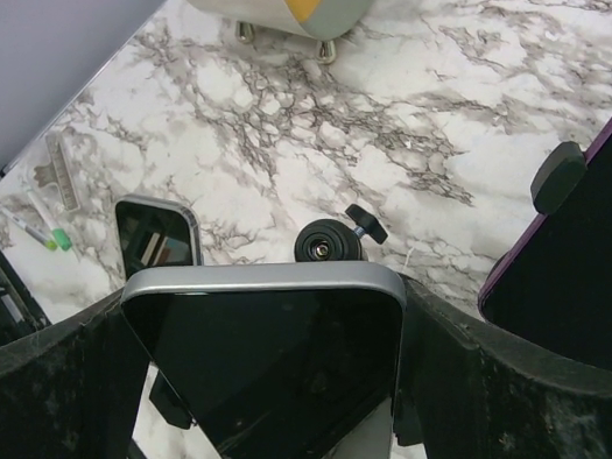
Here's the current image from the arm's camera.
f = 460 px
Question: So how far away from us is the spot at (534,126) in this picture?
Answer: Estimated at 43.4 centimetres.

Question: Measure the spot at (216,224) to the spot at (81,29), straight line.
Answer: roughly 41.2 centimetres

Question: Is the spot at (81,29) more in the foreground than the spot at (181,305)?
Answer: No.

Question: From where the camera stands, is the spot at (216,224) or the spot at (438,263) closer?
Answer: Pretty sure it's the spot at (438,263).

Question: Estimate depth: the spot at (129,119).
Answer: Depth: 60.5 centimetres.

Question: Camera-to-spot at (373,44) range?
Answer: It's 52.8 centimetres away.

